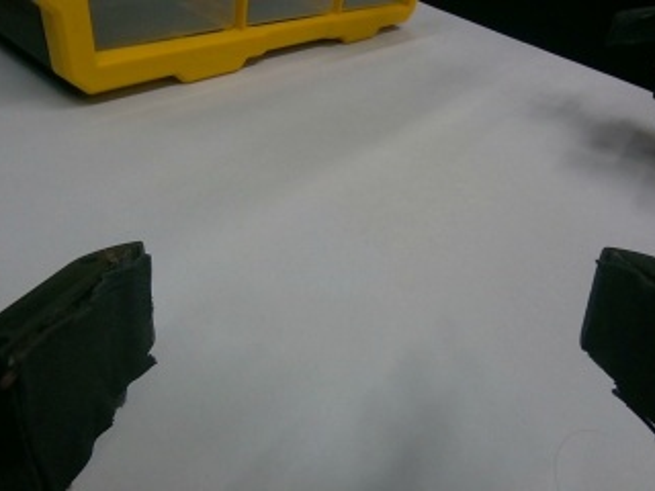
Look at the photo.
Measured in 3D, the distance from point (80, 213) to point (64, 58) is 3.8in.
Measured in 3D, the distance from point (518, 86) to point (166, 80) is 13.0in.
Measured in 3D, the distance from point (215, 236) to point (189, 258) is 0.7in.
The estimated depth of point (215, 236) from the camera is 8.0in.
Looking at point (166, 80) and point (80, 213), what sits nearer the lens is point (80, 213).
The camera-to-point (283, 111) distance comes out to 11.9in.
